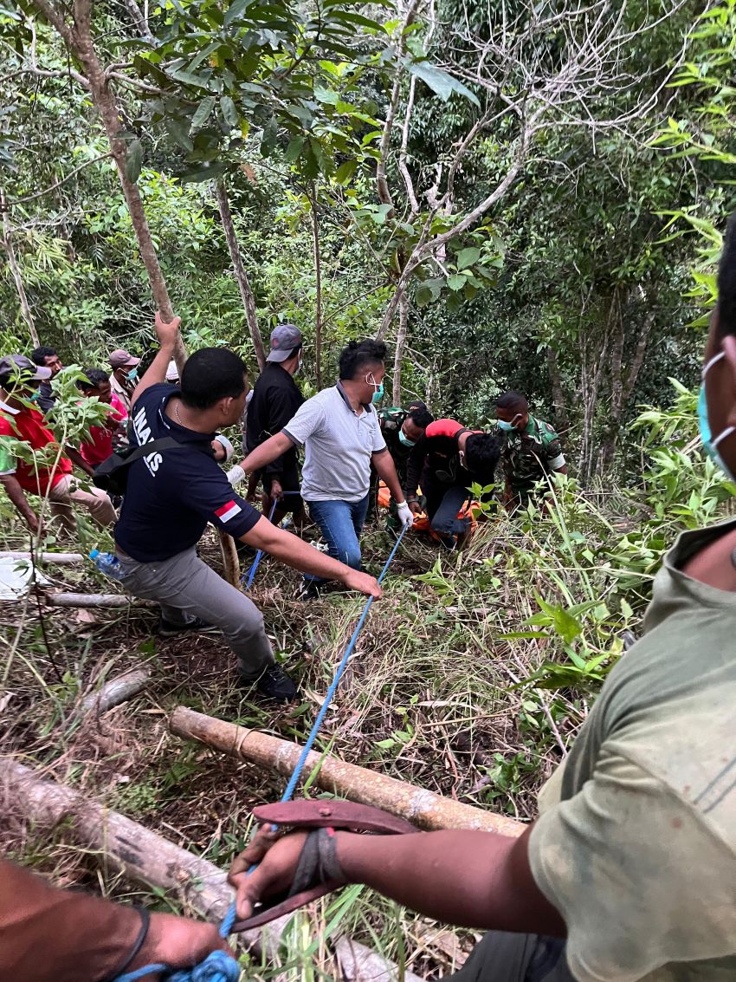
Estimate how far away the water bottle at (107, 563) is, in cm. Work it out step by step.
Opposite edges: (90, 552), (122, 574)
Real size: about 24.2 cm
Size in pixels = sqrt((122 - 90)^2 + (574 - 552)^2) = 39 px
Focal length: about 580 px
Depth = focal length * real size / size in pixels = 580 * 24.2 / 39 = 359.9 cm
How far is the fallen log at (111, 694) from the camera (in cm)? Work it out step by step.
Opposite edges: (80, 713), (151, 669)
Real size: about 41.2 cm
Size in pixels = sqrt((151 - 80)^2 + (713 - 669)^2) = 84 px
Depth = focal length * real size / size in pixels = 580 * 41.2 / 84 = 284.5 cm
